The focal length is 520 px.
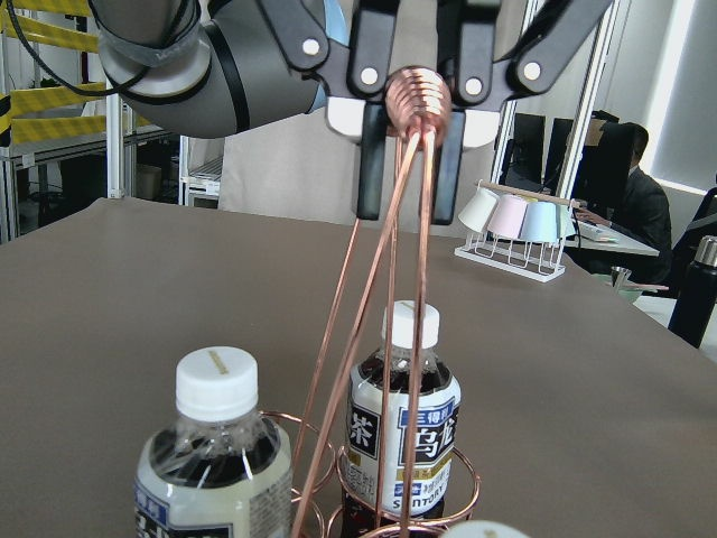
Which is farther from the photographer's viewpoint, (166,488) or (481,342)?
(481,342)

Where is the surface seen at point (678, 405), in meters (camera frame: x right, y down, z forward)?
(0.414, 0.179, 0.672)

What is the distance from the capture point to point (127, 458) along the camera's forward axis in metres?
0.45

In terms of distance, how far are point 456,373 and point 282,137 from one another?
56.92 inches

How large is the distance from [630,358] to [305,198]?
139.9cm

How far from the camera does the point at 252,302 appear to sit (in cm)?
82.1

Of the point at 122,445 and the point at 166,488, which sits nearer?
the point at 166,488

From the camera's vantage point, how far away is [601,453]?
55.0 cm

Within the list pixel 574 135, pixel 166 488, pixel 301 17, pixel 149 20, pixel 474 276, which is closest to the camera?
pixel 301 17

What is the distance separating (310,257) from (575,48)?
94.0cm

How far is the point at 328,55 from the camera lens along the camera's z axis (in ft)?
0.50

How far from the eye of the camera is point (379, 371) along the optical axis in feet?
0.96

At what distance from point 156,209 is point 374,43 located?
1.27 m

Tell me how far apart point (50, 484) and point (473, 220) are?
3.189 feet

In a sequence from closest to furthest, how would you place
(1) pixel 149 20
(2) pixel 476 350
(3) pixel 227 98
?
(1) pixel 149 20, (3) pixel 227 98, (2) pixel 476 350

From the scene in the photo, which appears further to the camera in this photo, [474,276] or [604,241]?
[604,241]

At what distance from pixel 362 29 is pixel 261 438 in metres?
0.15

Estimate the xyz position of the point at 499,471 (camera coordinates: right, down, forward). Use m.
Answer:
(0.134, 0.197, 0.500)

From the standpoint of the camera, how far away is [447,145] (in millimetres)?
161

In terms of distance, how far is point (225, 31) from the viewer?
1.638 feet

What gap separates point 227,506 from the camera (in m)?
0.18

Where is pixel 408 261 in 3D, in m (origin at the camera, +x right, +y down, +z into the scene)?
(0.107, -0.012, 1.143)

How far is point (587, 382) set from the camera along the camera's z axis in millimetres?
701
